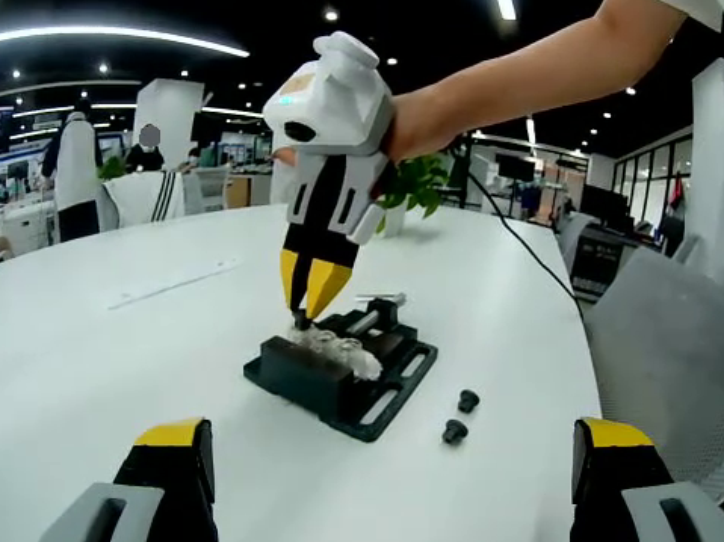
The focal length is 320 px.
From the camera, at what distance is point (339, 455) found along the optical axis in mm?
199

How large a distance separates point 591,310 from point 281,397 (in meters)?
0.48

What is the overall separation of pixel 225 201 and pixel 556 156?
5817 millimetres

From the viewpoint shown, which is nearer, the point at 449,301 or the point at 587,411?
the point at 587,411

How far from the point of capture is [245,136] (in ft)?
19.13

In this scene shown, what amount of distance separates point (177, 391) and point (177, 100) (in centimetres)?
635.6

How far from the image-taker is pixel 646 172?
3655 mm

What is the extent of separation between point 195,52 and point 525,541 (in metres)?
5.82

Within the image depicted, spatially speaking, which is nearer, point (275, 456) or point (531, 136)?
point (275, 456)

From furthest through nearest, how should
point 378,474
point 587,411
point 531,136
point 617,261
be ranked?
point 531,136, point 617,261, point 587,411, point 378,474

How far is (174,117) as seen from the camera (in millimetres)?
4639

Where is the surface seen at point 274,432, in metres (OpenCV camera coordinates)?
(-0.069, 0.121, 0.214)

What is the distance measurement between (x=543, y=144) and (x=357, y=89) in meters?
6.63

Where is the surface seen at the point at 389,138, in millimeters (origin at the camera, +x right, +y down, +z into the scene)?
(19, -101, 227)

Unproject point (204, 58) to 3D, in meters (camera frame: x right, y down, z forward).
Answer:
(-2.664, -3.534, 3.962)

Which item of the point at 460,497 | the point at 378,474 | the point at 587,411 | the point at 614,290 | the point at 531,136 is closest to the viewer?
the point at 460,497

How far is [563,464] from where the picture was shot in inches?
7.06

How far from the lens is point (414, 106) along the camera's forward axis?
223mm

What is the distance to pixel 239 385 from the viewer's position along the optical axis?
0.853 feet

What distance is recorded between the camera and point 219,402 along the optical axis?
236 mm

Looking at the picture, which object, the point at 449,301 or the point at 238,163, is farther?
the point at 238,163

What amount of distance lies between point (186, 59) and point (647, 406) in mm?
6155

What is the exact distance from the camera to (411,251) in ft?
2.52
